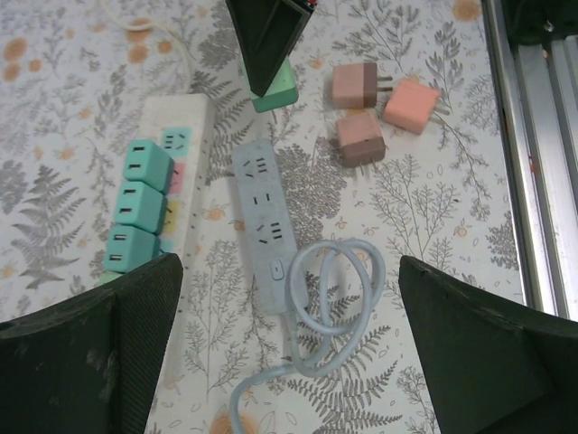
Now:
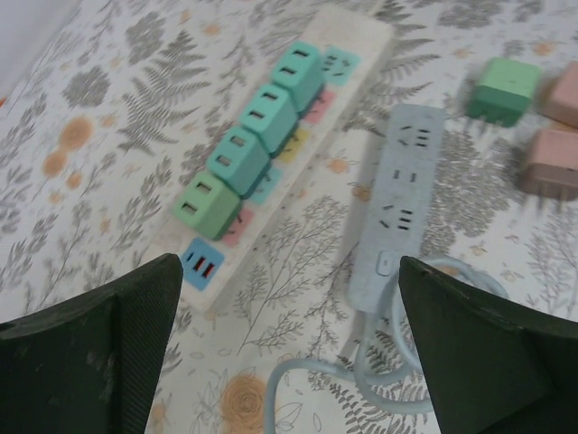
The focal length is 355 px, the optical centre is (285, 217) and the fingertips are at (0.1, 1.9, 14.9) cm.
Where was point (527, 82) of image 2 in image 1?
[317, 91]
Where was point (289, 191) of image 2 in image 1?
[184, 253]
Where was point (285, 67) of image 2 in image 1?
[131, 164]
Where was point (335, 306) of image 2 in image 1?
[262, 321]
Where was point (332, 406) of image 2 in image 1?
[296, 398]
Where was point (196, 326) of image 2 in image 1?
[164, 400]
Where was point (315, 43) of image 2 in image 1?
[151, 132]
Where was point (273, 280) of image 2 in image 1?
[207, 328]
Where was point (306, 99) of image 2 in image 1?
[162, 178]
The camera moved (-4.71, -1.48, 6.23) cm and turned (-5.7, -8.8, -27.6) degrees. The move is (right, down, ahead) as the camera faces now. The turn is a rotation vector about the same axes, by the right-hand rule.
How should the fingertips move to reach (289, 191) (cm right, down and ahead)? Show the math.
In image 1: (184, 253)
Lens distortion: small
With the camera's turn undone = (184, 253) rotated by (5.7, 8.8, 27.6) degrees = (242, 182)
Disparity in x = 242 - 289 = -47 px
Pixels from centre = 242 - 285 = -43 px
Depth = (focal length * move right - pixels from centre * move ahead) / disparity = (355 * (-4.71) - (-43) * 6.23) / (-47) = (-1672.05 - (-267.89)) / (-47) = -1404.16 / (-47) = 29.9 cm
Right of the camera = (x - centre x) * depth / focal length = (289 - 285) * 29.9 / 355 = 0.3 cm
Down from the camera = (y - centre y) * depth / focal length = (191 - 217) * 29.9 / 355 = -2.2 cm
From the fingertips = (right, down, depth) - fingertips = (0.3, -2.2, 29.9) - (0.1, 1.9, 14.9) = (0.2, -4.1, 15.0) cm
Is that point where the fingertips would close? no
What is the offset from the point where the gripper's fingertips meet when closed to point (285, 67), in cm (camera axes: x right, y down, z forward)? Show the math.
In image 1: (131, 164)
Lens distortion: small
With the camera's turn undone = (131, 164) rotated by (5.7, 8.8, 27.6) degrees = (236, 80)
Disparity in x = 236 - 285 = -49 px
Pixels from centre = 236 - 285 = -49 px
Depth = (focal length * move right - pixels from centre * move ahead) / disparity = (355 * (-4.71) - (-49) * 6.23) / (-49) = (-1672.05 - (-305.27)) / (-49) = -1366.78 / (-49) = 27.9 cm
Right of the camera = (x - centre x) * depth / focal length = (285 - 285) * 27.9 / 355 = 0.0 cm
Down from the camera = (y - centre y) * depth / focal length = (67 - 217) * 27.9 / 355 = -11.8 cm
From the fingertips = (right, down, depth) - fingertips = (0.0, -11.8, 27.9) - (0.1, 1.9, 14.9) = (-0.1, -13.7, 13.0) cm
Is that point where the fingertips would close? no
